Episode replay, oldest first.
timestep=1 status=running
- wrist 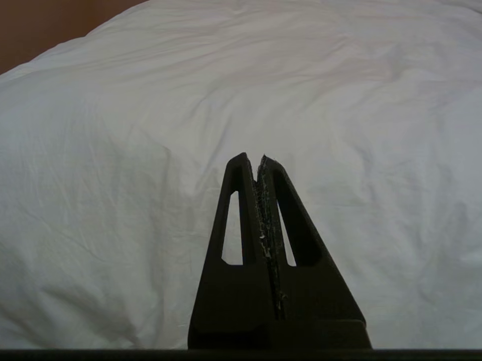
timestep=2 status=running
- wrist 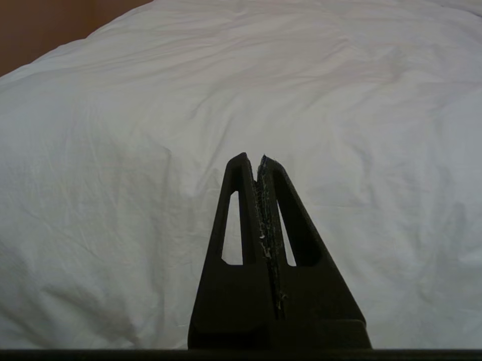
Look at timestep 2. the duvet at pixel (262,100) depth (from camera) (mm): 446
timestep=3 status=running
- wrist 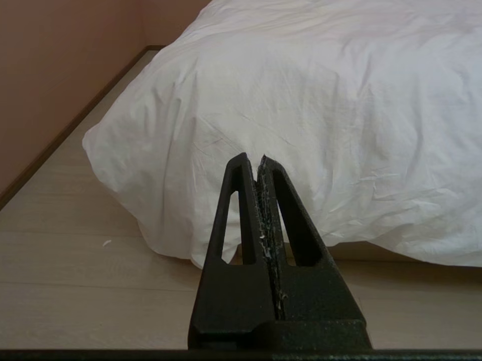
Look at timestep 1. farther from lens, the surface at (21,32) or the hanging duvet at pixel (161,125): surface at (21,32)
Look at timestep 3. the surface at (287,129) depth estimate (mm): 624
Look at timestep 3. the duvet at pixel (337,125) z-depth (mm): 620
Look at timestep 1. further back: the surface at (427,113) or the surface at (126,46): surface at (126,46)
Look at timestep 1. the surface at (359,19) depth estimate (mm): 924
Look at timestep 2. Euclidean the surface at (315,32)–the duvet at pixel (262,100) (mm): 467
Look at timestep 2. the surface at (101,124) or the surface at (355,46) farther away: surface at (355,46)
